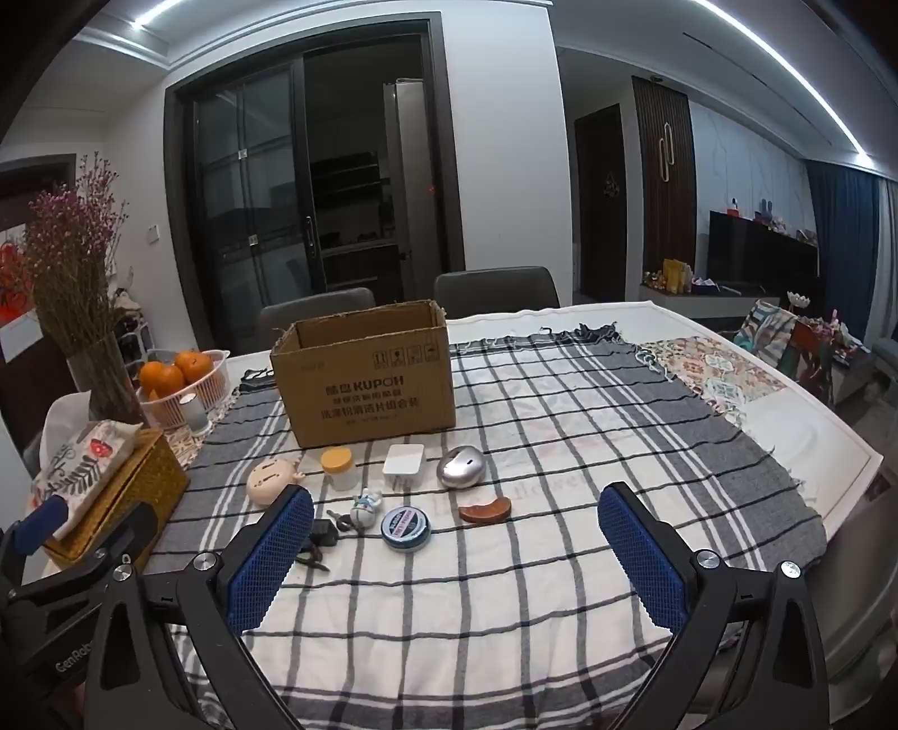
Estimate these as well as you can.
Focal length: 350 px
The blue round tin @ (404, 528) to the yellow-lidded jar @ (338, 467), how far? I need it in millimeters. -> roughly 113 millimeters
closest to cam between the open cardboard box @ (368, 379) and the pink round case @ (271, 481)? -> the pink round case
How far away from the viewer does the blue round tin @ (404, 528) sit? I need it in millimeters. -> roughly 315 millimeters
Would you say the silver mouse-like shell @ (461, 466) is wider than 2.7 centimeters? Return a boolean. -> true
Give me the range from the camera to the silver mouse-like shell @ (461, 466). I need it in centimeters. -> roughly 37.7 centimeters
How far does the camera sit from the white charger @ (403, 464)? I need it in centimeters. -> roughly 39.5 centimeters
